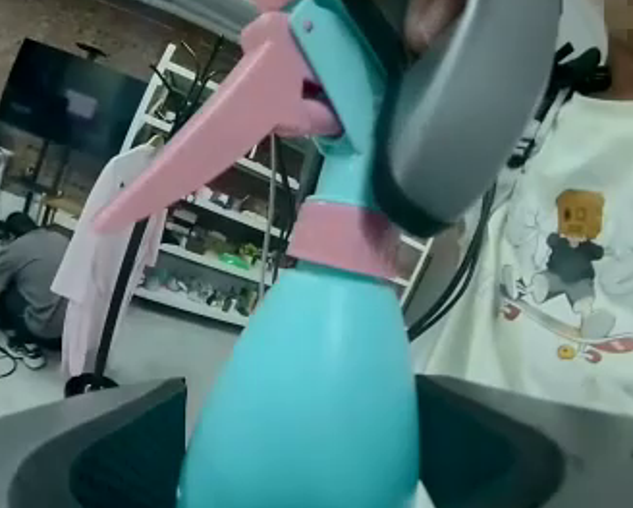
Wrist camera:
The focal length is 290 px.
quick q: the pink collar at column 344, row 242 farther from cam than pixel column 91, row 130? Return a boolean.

False

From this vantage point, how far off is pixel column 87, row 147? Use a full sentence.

The camera sees pixel column 87, row 147 at a depth of 205.9cm.

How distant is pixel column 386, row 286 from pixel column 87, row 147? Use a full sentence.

A string stretched from pixel column 87, row 147 to pixel column 386, row 286 would measure 300.5cm.

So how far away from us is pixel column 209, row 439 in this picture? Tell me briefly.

The depth at pixel column 209, row 439 is 6.5cm.

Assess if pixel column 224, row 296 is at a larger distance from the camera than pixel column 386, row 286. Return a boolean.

True

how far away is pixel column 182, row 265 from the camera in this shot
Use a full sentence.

The image puts pixel column 182, row 265 at a depth of 246.9cm.

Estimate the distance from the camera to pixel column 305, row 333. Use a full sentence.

In camera coordinates, pixel column 305, row 333 has a depth of 6.9cm.

